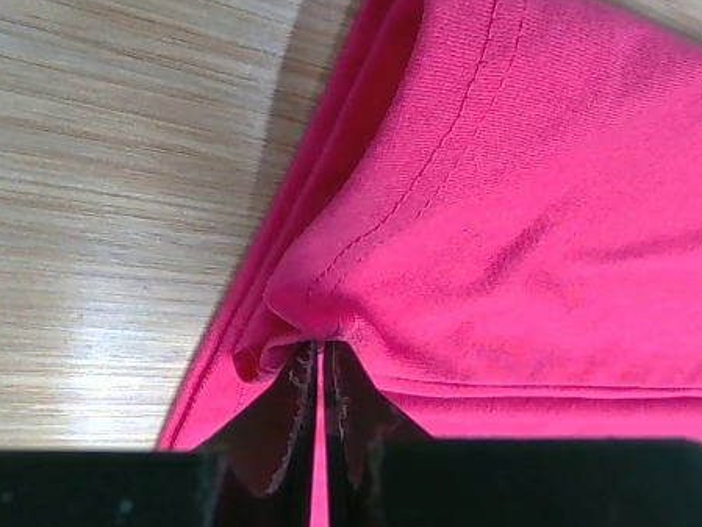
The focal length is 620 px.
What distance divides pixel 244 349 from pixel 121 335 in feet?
0.097

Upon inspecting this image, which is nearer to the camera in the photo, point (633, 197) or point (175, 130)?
point (175, 130)

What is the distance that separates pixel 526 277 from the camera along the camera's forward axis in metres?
0.167

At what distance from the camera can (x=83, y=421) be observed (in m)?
0.157

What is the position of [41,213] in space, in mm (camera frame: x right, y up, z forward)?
(-59, 10, 116)

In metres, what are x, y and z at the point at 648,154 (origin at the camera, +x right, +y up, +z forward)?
(0.072, 0.027, 0.151)

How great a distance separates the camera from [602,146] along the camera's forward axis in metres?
0.143

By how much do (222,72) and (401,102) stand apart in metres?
0.033

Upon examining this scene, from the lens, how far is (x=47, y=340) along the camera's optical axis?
0.136 metres

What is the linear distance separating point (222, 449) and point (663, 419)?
228 mm

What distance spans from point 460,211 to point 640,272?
0.076 metres

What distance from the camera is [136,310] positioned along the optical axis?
139 millimetres

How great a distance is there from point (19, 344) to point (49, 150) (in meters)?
0.051

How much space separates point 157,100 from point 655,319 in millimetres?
172

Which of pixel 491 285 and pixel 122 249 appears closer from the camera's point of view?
pixel 122 249

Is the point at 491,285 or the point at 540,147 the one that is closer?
the point at 540,147

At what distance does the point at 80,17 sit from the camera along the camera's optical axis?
9.6 centimetres

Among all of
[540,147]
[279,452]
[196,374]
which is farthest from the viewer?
[196,374]

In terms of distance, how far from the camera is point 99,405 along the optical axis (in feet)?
0.510

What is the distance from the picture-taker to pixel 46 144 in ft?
0.352

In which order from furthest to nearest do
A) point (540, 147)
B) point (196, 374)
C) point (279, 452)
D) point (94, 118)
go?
point (196, 374) → point (540, 147) → point (94, 118) → point (279, 452)

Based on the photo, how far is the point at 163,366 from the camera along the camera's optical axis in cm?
15.3

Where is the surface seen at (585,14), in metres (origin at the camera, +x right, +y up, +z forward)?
(0.044, 0.047, 0.117)
